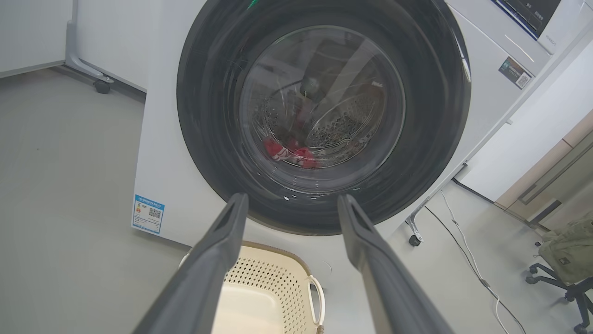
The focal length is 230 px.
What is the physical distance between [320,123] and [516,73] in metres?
0.31

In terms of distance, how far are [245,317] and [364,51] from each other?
55.5 centimetres

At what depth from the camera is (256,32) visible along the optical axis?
1.017 feet

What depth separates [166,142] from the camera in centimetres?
39.5

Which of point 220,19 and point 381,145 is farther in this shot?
point 381,145

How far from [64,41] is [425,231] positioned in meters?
1.86

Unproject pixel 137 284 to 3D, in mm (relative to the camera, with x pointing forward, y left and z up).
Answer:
(435, 309, -236)

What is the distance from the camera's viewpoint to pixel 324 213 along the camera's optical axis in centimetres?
43.0

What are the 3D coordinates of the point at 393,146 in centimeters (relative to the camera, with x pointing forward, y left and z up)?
(39.9, -17.3, 3.0)

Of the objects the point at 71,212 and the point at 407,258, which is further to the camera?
the point at 407,258

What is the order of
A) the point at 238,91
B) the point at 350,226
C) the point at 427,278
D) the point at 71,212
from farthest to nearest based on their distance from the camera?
1. the point at 427,278
2. the point at 71,212
3. the point at 238,91
4. the point at 350,226

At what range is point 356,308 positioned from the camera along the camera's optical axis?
2.083 ft

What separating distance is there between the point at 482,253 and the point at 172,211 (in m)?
1.81

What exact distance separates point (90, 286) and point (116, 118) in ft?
2.05

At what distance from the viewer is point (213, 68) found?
31.3 cm

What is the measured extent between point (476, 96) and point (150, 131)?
0.54 m

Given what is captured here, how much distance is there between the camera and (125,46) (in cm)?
81.3

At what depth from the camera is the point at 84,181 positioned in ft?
1.81

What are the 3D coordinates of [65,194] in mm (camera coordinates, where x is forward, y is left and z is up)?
(505, 534, -70)

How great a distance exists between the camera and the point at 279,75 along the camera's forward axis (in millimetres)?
373

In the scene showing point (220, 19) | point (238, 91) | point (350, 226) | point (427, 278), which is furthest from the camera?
point (427, 278)

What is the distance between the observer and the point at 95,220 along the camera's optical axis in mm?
492

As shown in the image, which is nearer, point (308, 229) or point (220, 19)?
point (220, 19)
